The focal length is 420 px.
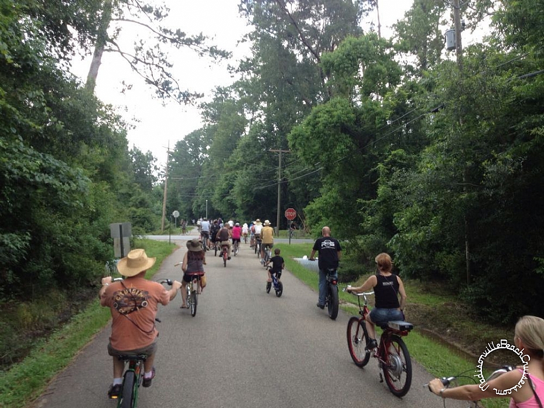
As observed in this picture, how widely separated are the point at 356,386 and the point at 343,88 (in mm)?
19843

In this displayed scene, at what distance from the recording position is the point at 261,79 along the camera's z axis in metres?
37.7

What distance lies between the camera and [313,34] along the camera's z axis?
106ft

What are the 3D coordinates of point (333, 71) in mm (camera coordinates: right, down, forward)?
(3308, -7120, 22781)

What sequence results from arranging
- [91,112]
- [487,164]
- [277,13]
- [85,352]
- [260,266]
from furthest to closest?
1. [277,13]
2. [260,266]
3. [91,112]
4. [487,164]
5. [85,352]

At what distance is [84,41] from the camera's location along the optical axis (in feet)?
38.8

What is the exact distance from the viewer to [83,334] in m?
7.73

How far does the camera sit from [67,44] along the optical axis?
11.4 meters

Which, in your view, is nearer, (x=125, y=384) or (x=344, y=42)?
(x=125, y=384)

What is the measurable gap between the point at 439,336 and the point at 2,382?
26.5 feet

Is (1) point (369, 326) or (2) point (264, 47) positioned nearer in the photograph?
(1) point (369, 326)

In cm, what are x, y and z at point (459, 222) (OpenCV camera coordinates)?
(426, 41, 963)

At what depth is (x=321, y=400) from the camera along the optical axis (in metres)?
4.80

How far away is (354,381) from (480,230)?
5.73 m

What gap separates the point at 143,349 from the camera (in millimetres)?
3988

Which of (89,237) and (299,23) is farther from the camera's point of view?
(299,23)

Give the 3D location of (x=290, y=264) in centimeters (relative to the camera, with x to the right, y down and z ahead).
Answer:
(89, 288, 2003)

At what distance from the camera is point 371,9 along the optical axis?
32.8 metres

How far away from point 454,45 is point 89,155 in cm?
1397

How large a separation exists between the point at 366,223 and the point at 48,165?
1292cm

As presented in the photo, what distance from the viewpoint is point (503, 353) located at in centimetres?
768

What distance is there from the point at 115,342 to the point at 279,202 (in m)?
42.0

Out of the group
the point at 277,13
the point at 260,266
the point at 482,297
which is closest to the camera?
the point at 482,297
